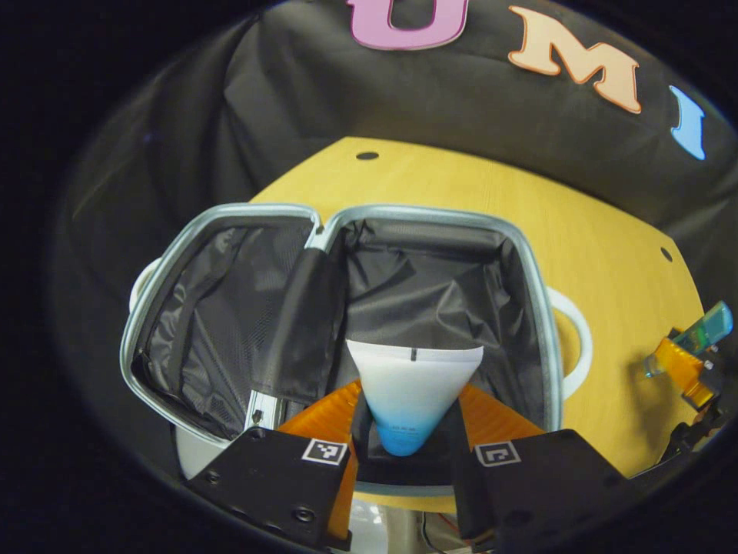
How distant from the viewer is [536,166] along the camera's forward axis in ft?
1.45

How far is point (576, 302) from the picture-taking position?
0.25 meters

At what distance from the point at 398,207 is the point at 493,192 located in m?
0.28

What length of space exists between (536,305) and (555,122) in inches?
19.82

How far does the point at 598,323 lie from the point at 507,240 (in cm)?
19.6

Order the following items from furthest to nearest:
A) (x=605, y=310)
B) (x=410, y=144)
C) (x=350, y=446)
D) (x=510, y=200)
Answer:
(x=410, y=144)
(x=510, y=200)
(x=605, y=310)
(x=350, y=446)

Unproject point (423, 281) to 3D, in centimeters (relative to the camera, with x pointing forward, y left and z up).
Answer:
(27.3, -6.2, -0.5)

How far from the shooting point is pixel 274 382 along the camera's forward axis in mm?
154

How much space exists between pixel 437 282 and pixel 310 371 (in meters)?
0.17

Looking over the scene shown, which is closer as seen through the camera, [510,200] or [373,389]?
[373,389]

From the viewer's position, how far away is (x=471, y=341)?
224 mm

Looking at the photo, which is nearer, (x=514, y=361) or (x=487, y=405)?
(x=487, y=405)

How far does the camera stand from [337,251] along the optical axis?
0.26 m

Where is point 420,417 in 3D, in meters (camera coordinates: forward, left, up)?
(0.098, -0.022, -0.076)

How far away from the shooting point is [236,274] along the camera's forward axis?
0.857 ft

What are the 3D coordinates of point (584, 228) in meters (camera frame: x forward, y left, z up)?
(0.344, -0.424, 0.118)

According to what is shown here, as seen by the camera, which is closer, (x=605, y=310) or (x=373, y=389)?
(x=373, y=389)

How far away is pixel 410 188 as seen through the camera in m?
0.42

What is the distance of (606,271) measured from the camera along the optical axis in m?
0.27

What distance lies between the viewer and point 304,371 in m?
0.18

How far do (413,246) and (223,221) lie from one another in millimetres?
281

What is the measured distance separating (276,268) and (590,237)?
21.05 inches

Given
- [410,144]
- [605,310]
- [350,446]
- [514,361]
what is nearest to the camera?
[350,446]
